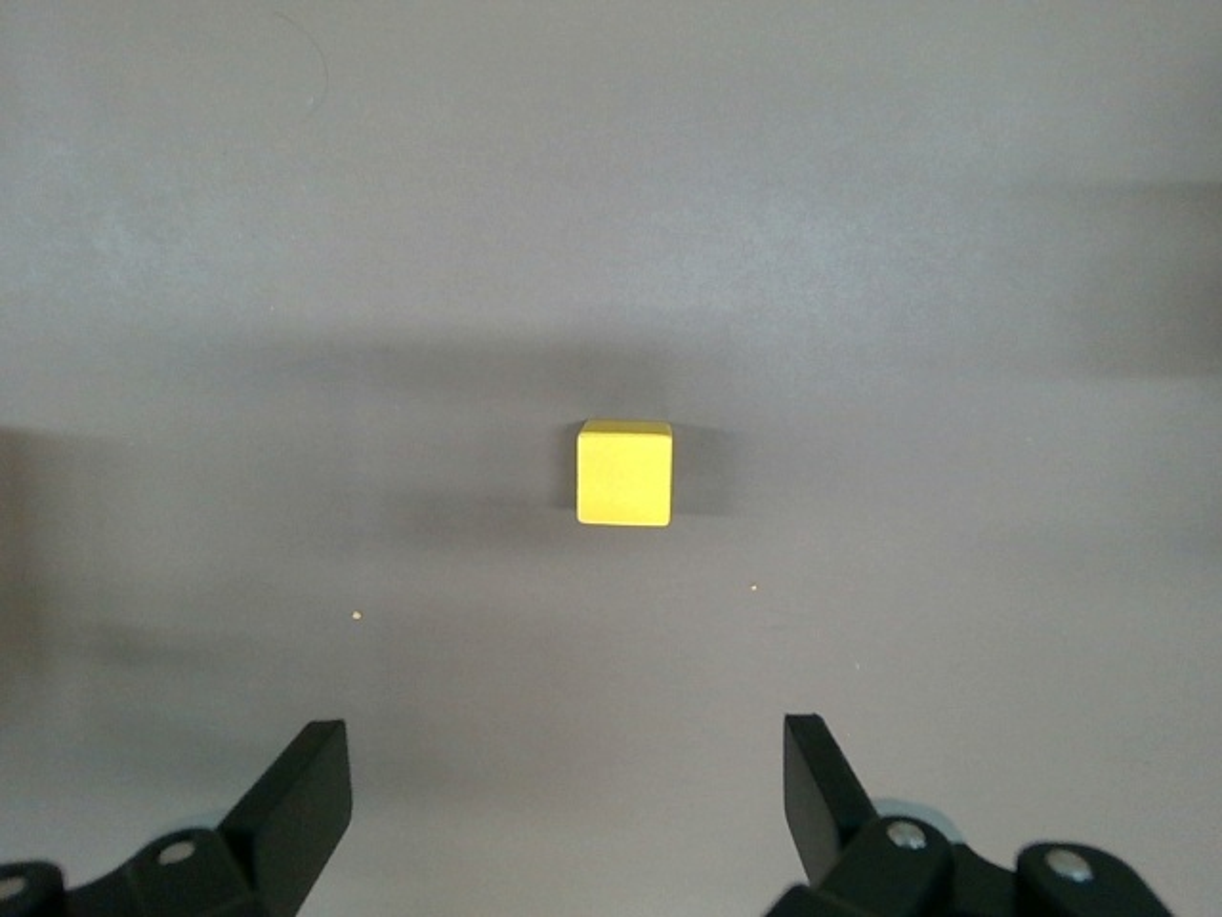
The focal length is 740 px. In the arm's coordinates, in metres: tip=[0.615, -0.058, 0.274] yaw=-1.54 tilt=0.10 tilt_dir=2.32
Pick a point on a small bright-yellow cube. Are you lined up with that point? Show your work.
Small bright-yellow cube: pixel (621, 453)
Spot straight below the gripper: (622, 495)
Gap right in the picture ≈ 0.000 m
Gap up in the picture ≈ 0.023 m
Picture right, in the arm's axes = (cos(yaw), sin(yaw)) = (cos(-1.54), sin(-1.54)) = (0.031, -1.000)
Picture up, in the arm's axes = (-sin(yaw), cos(yaw)) = (1.000, 0.031)
Move = gap right × picture right + gap up × picture up = 0.000 × (0.031, -1.000) + 0.023 × (1.000, 0.031) = (0.023, 0.001) m
Target = tip + move = (0.615, -0.058) + (0.023, 0.001) = (0.638, -0.057) m
Length of the move = √(0.023² + 0.001²) = 0.023 m
Lined up (within 0.02 m)? 0.023 ≥ 0.02, so no
